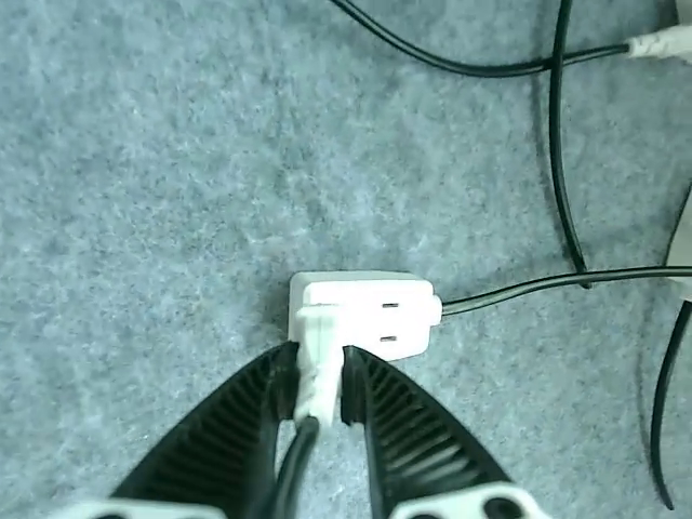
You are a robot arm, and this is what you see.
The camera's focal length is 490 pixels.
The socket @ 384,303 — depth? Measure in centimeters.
16.9 centimeters

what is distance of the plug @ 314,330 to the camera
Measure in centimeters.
13.1 centimeters

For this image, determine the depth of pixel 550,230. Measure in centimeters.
22.1 centimeters

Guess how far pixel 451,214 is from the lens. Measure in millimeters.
201 millimeters

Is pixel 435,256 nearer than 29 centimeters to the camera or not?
Yes

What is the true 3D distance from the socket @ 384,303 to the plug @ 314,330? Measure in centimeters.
4.3 centimeters

